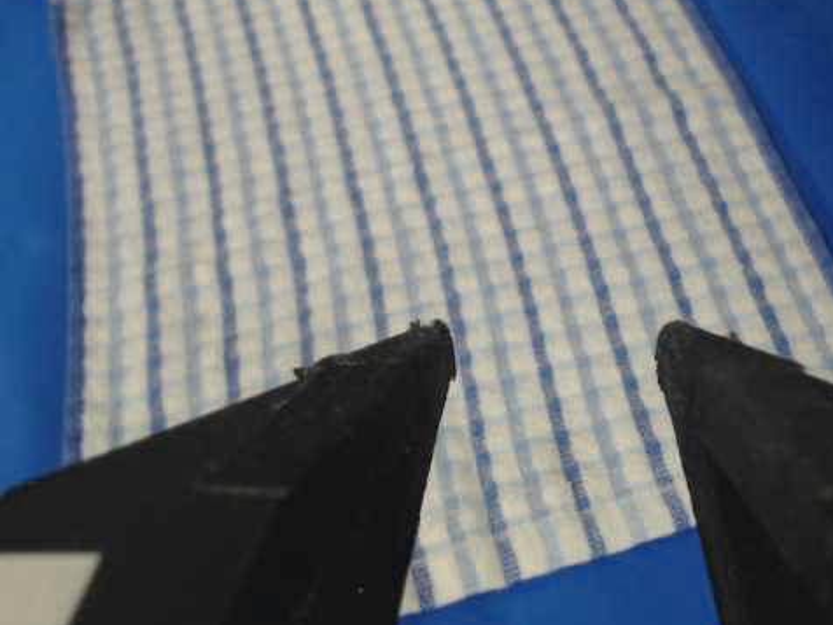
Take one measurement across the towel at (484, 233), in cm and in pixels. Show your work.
True size ≈ 27.5 cm
Edge pixels: (71, 338), (778, 159)
Size in pixels = √((778 - 71)² + (338 - 159)²) = 729 px
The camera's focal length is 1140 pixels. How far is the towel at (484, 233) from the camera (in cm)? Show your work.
Distance from the camera = focal length · true size / size in pixels = 1140 · 27.5 / 729 = 43.0 cm
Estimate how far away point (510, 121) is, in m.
0.468
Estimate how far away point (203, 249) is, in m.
0.435
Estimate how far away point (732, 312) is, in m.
0.403
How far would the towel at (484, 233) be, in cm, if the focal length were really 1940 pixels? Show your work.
Distance from the camera = focal length · true size / size in pixels = 1940 · 27.5 / 729 = 73.2 cm
